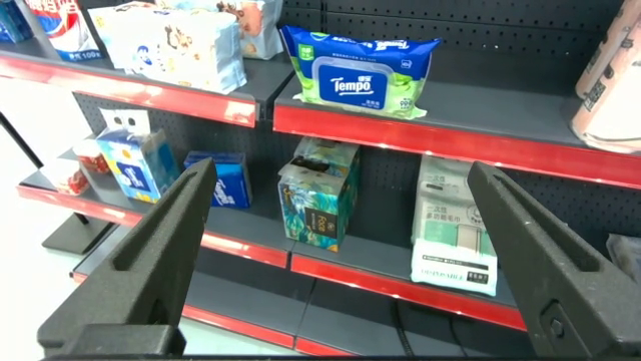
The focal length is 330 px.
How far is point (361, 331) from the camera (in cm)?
98.9
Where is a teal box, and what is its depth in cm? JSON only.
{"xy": [318, 175], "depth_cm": 67.3}
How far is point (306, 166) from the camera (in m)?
0.70
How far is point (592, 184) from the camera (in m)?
0.77
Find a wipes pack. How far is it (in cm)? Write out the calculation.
Pixel: (359, 75)
Opposite edges: (294, 67), (425, 79)
Size in pixels = sqrt((425 - 294)^2 + (79 - 67)^2) = 132 px
Actual size: about 18.1 cm
Distance = focal length * actual size / size in pixels = 330 * 18.1 / 132 = 45.3 cm
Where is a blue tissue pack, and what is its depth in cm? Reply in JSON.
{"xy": [232, 192], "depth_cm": 82.5}
